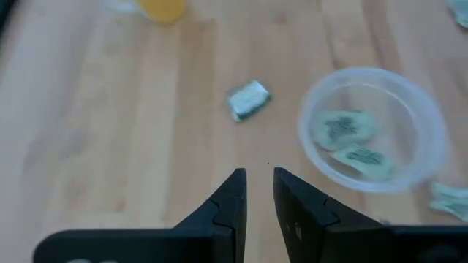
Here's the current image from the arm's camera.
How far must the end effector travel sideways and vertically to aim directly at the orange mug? left 10.6 cm / up 10.2 cm
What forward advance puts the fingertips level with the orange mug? about 24.7 cm
